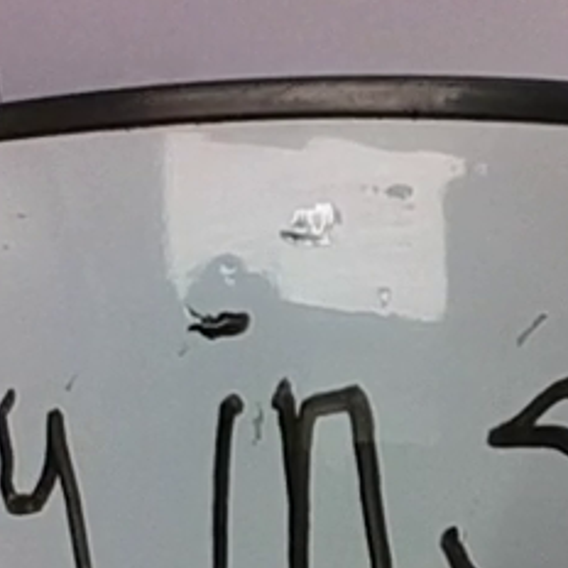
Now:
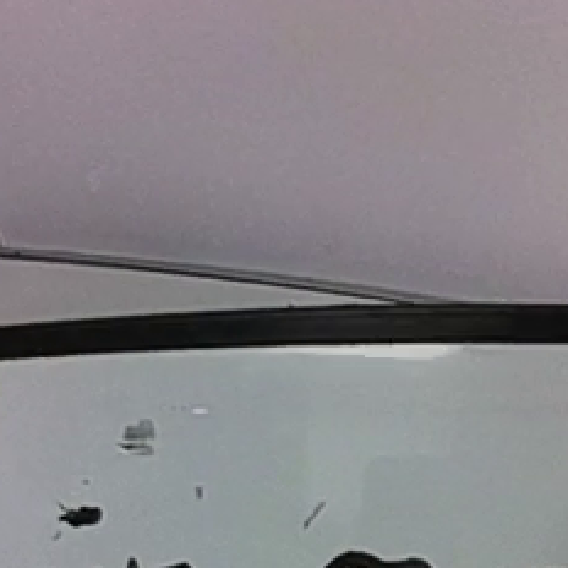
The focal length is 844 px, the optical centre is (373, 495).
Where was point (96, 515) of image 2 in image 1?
[241, 323]
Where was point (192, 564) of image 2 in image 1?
[364, 387]
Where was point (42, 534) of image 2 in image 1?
[163, 349]
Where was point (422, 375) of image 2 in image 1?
out of view
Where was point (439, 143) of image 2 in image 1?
[498, 69]
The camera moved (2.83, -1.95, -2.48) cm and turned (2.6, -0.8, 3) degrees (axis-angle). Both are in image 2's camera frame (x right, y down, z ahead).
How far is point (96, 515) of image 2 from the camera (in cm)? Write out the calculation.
In image 1: (241, 323)
Lens distortion: too large to triangulate
Depth: about 13.2 cm
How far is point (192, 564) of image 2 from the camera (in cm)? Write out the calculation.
In image 1: (364, 387)
Lens distortion: small
Corrected for the turn = (364, 387) rotated by (-2.6, 0.8, -3) degrees = (371, 426)
Parallax in x = 371 - 192 = 179 px
Pixels from centre = 371 - 373 = -2 px
Depth = (focal length * move right - pixels from centre * move ahead) / parallax = (844 * 2.83 - (-2) * (-2.48)) / 179 = (2388.52 - 4.96) / 179 = 2383.56 / 179 = 13.3 cm
